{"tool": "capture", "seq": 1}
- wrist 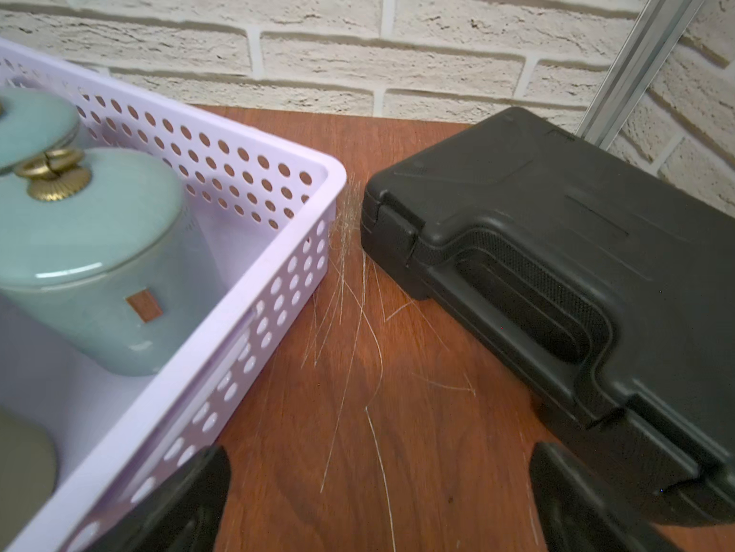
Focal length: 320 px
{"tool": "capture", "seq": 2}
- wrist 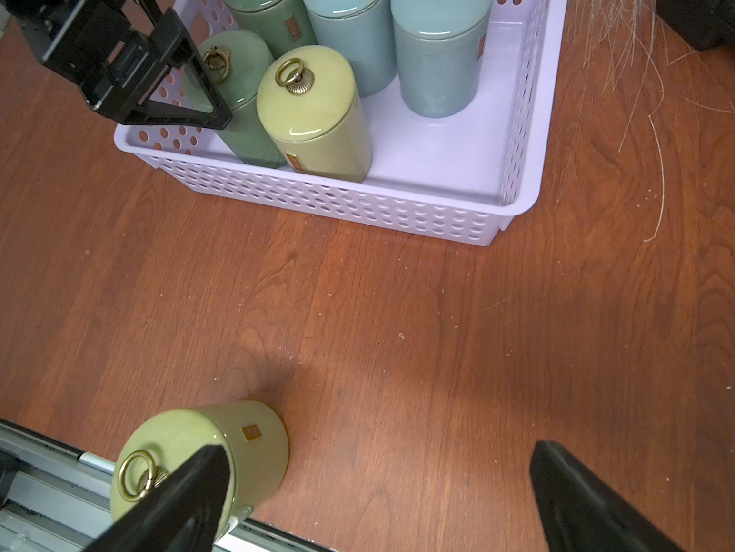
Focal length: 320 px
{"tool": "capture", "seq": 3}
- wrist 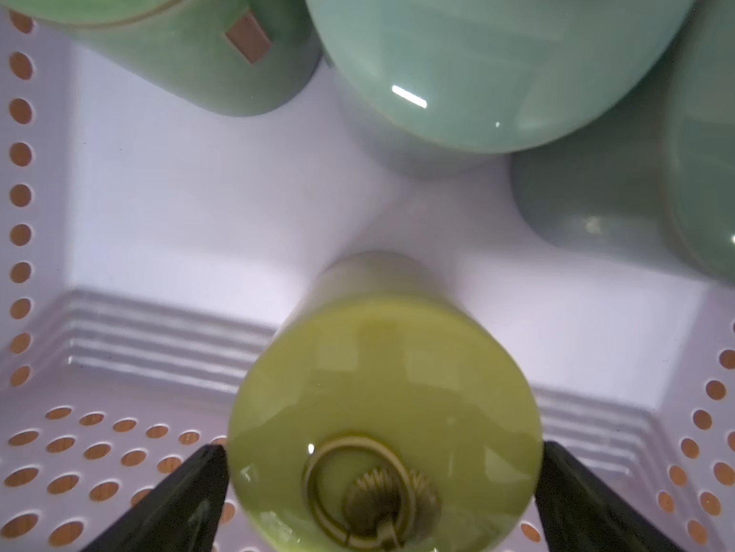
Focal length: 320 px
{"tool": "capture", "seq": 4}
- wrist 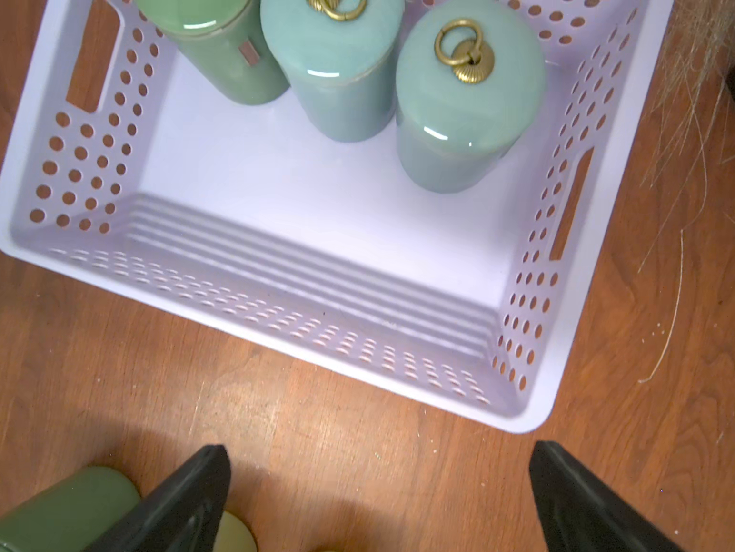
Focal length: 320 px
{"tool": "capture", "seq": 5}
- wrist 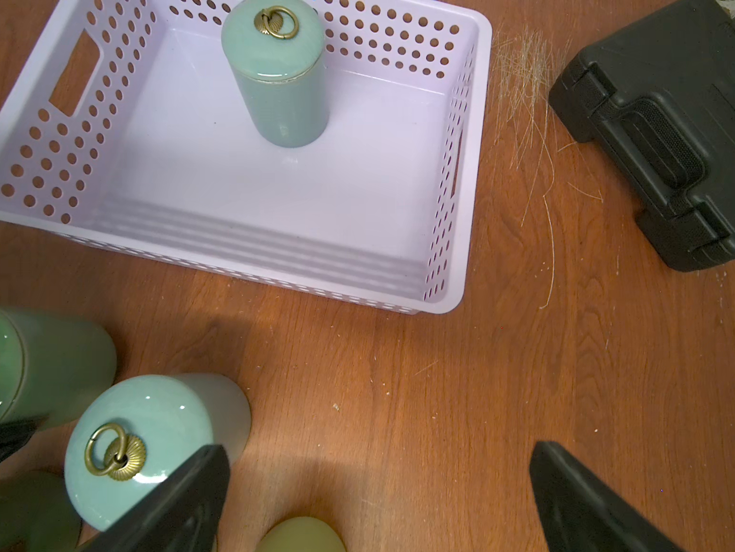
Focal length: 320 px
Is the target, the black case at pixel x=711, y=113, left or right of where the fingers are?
Looks like right.
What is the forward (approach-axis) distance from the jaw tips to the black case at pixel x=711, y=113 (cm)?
The black case at pixel x=711, y=113 is 27.3 centimetres ahead.
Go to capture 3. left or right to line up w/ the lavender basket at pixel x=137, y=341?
Should be left.
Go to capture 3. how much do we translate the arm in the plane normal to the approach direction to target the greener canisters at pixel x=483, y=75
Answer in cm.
1.8 centimetres right and 9.3 centimetres up should do it.
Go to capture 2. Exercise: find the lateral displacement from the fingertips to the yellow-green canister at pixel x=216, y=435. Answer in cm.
Around 9.9 centimetres left.
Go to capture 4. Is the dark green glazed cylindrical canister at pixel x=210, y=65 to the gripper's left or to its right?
Left, no doubt.
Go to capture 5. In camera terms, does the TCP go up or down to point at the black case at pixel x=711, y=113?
It's up.
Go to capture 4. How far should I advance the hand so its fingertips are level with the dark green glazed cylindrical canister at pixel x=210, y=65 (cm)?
I'd say 18.3 centimetres.
